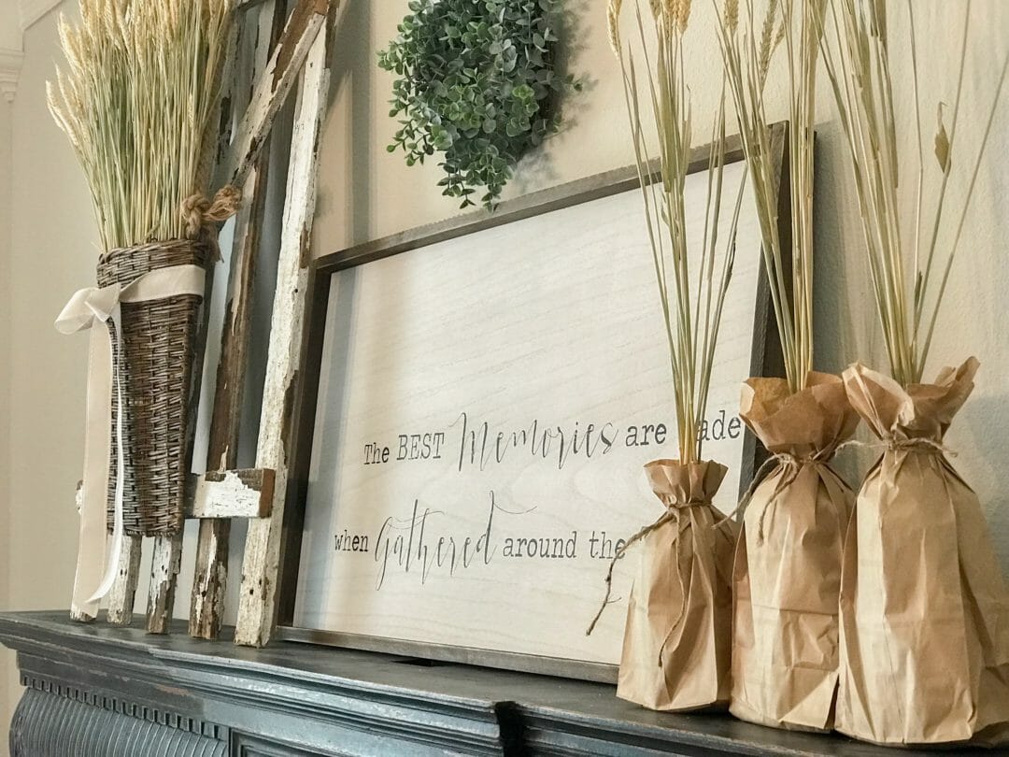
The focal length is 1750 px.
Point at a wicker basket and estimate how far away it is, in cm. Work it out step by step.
Location: (154, 388)
Opposite edges: (152, 535), (156, 242)
Span in pixels = sqrt((156 - 152)**2 + (535 - 242)**2) = 293 px
Physical span ~ 37.0 cm
Depth = focal length * physical span / span in pixels = 1750 * 37.0 / 293 = 221.0 cm
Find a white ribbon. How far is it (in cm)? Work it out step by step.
Location: (101, 417)
Opposite edges: (83, 610), (128, 284)
Span in pixels = sqrt((128 - 83)**2 + (610 - 284)**2) = 329 px
Physical span ~ 42.6 cm
Depth = focal length * physical span / span in pixels = 1750 * 42.6 / 329 = 226.6 cm
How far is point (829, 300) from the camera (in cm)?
160.5
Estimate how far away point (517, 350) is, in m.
1.845
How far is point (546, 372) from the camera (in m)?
1.804
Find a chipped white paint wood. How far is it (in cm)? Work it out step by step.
Location: (286, 348)
Opposite edges: (250, 645), (326, 24)
Span in pixels = sqrt((326 - 250)**2 + (645 - 24)**2) = 626 px
Physical span ~ 74.8 cm
Depth = focal length * physical span / span in pixels = 1750 * 74.8 / 626 = 209.1 cm
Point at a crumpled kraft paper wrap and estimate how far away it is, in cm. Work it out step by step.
Location: (790, 557)
Opposite edges: (781, 727), (811, 373)
Span in pixels = sqrt((811 - 781)**2 + (727 - 373)**2) = 355 px
Physical span ~ 28.8 cm
Depth = focal length * physical span / span in pixels = 1750 * 28.8 / 355 = 142.0 cm
